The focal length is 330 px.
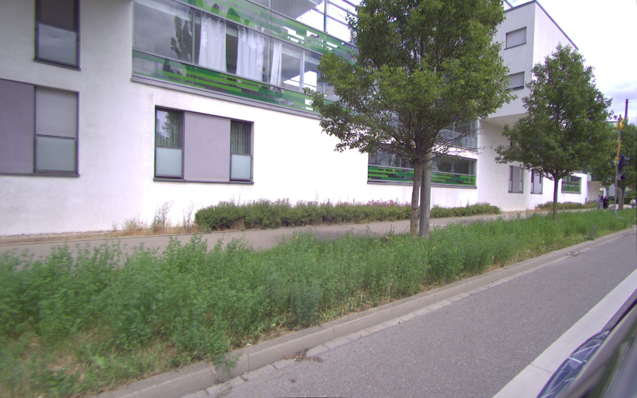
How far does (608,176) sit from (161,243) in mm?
32802

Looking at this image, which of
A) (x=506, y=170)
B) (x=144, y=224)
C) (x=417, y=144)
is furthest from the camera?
(x=506, y=170)

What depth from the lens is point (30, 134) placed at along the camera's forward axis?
28.2 ft

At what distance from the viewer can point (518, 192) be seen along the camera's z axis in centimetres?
2961

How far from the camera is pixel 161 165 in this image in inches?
421

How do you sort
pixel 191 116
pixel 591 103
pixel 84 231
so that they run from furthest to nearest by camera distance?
pixel 591 103
pixel 191 116
pixel 84 231

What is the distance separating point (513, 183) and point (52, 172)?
31.7m

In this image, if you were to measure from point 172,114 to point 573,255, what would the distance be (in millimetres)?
12650

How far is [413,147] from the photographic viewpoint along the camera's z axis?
302 inches

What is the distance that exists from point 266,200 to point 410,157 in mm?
6330

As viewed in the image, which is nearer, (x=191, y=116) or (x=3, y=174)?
(x=3, y=174)

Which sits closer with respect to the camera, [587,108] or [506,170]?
[587,108]

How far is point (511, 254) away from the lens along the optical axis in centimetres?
680

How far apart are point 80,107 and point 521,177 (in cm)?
3277

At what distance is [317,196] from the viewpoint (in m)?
14.7

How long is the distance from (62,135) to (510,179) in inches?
1210

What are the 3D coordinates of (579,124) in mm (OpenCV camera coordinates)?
(10592, -2710, 13133)

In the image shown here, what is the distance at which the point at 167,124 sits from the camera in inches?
438

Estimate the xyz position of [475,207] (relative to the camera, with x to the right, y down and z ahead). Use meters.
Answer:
(10.35, 0.77, 21.09)

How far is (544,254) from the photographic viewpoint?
8120 mm

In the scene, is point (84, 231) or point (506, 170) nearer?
point (84, 231)

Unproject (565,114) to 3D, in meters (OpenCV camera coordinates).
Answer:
(10.75, -3.32, 14.09)

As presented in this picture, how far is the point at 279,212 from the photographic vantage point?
38.9 ft
